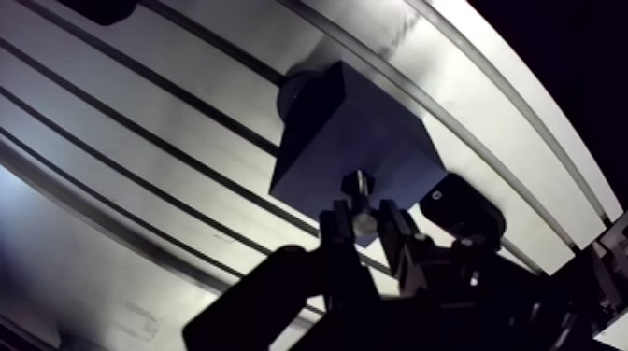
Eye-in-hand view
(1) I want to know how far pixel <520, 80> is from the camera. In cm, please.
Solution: 22.2 cm
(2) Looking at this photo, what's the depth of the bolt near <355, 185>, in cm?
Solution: 19.3 cm
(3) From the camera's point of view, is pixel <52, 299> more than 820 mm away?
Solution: no
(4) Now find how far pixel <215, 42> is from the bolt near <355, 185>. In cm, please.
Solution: 13.9 cm
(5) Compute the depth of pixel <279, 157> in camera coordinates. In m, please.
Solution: 0.224 m
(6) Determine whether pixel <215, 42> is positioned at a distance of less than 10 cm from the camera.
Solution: no
